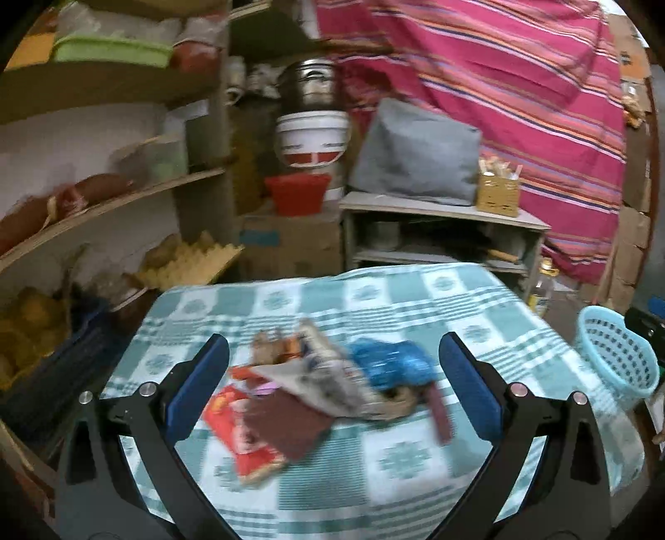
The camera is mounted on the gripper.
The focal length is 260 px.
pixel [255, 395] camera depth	10 in
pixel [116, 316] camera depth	16 in
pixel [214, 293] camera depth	18 in
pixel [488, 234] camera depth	36 in
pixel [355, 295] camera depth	18 in
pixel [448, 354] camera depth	4 in
